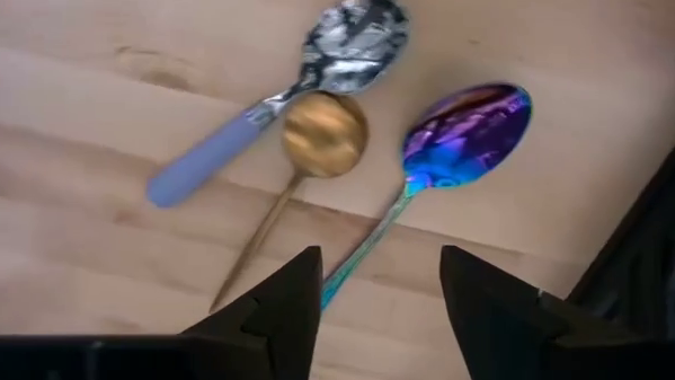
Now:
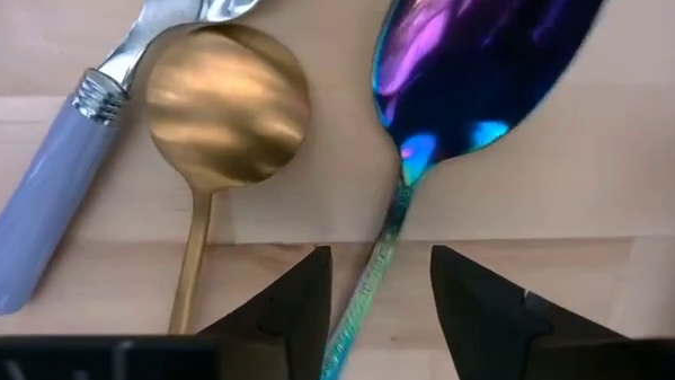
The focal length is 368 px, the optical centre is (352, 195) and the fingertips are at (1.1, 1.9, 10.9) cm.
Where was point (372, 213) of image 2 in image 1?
[382, 204]
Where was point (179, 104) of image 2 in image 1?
[302, 126]
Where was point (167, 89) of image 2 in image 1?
[300, 120]
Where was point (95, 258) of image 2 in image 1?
[224, 189]
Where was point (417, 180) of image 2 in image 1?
[413, 195]
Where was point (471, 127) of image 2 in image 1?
[448, 177]
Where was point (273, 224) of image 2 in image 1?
[327, 197]
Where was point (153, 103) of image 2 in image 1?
[291, 125]
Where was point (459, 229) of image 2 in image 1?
[426, 224]
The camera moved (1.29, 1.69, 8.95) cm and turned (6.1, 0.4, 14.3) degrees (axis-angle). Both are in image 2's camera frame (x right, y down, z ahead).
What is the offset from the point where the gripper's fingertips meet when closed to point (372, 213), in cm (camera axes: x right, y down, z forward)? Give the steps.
Match in image 1: (382, 204)
Lens distortion: small
Without the rotation = (382, 204) rotated by (-6.1, -0.4, -14.3) degrees = (386, 236)
Shift in y = 236 − 213 = 23 px
Pixels from centre = 236 − 195 = 41 px
Depth = (focal length × move down − pixels from centre × move ahead) ÷ shift = (368 × 1.69 − 41 × 8.95) ÷ 23 = (621.92 − 366.95) ÷ 23 = 254.97 ÷ 23 = 11.1 cm
Right of the camera = (x − centre x) × depth ÷ focal length = (372 − 352) × 11.1 ÷ 368 = 0.6 cm
Down from the camera = (y − centre y) × depth ÷ focal length = (213 − 195) × 11.1 ÷ 368 = 0.5 cm
Offset = (right, down, depth) − fingertips = (0.6, 0.5, 11.1) − (1.1, 1.9, 10.9) = (-0.5, -1.4, 0.2) cm
Between the fingers? maybe
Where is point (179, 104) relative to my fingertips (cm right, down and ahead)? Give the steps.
Match in image 1: (302, 126)
Lens distortion: small
Without the rotation = (302, 126) rotated by (-6.1, -0.4, -14.3) degrees = (290, 180)
Shift in x = 290 − 179 = 111 px
Pixels from centre = 290 − 352 = -62 px
Depth = (focal length × move right − pixels from centre × move ahead) ÷ shift = (368 × 1.29 − (-62) × 8.95) ÷ 111 = (474.72 − (-554.9)) ÷ 111 = 1029.62 ÷ 111 = 9.3 cm
Right of the camera = (x − centre x) × depth ÷ focal length = (179 − 352) × 9.3 ÷ 368 = -4.4 cm
Down from the camera = (y − centre y) × depth ÷ focal length = (104 − 195) × 9.3 ÷ 368 = -2.3 cm
Offset = (right, down, depth) − fingertips = (-4.4, -2.3, 9.3) − (1.1, 1.9, 10.9) = (-5.5, -4.2, -1.6) cm
Between the fingers? no
